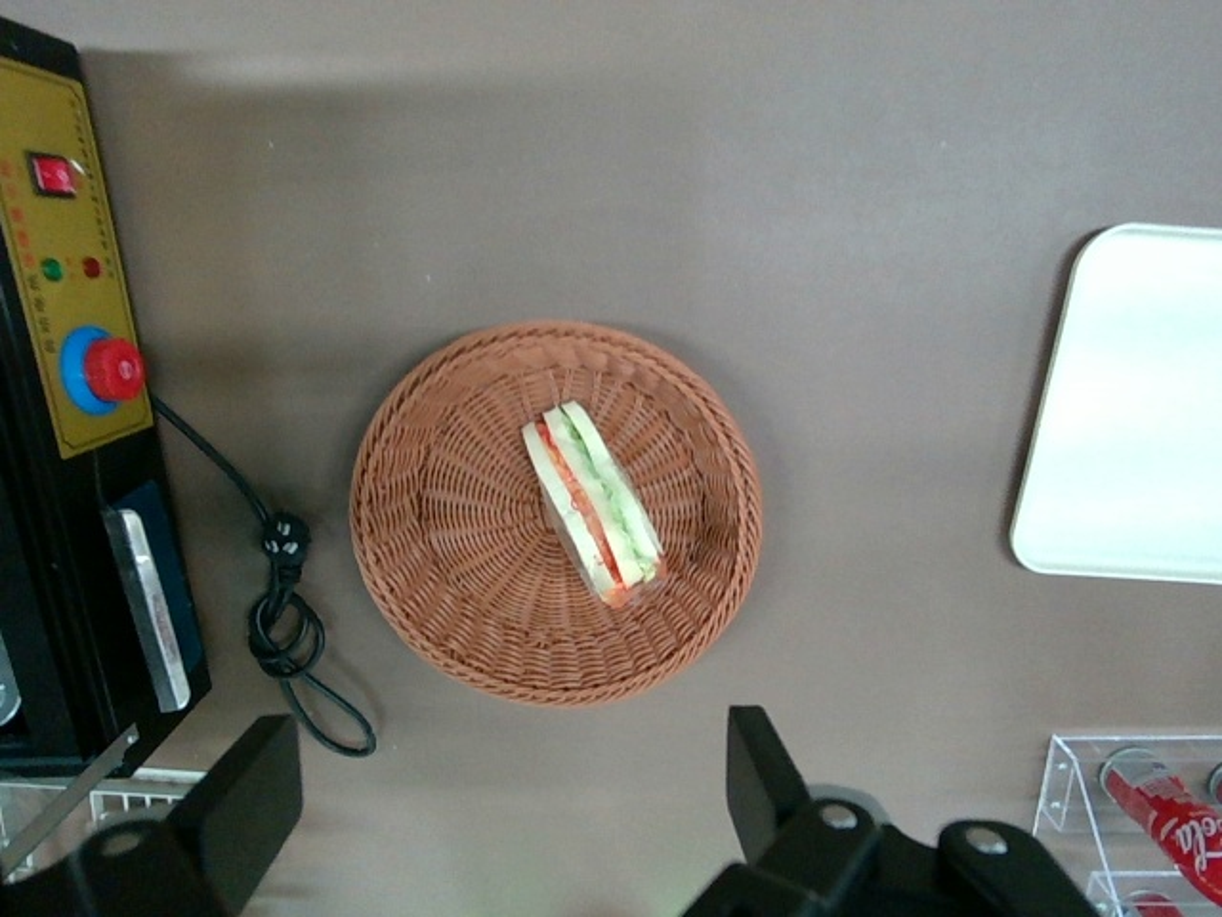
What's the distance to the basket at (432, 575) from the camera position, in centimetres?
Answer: 57.5 cm
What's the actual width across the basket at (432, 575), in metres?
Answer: 0.291 m
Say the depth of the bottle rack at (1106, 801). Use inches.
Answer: 25.8 in
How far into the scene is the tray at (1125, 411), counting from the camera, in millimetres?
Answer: 555 mm
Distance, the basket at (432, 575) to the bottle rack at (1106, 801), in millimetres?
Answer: 623 mm
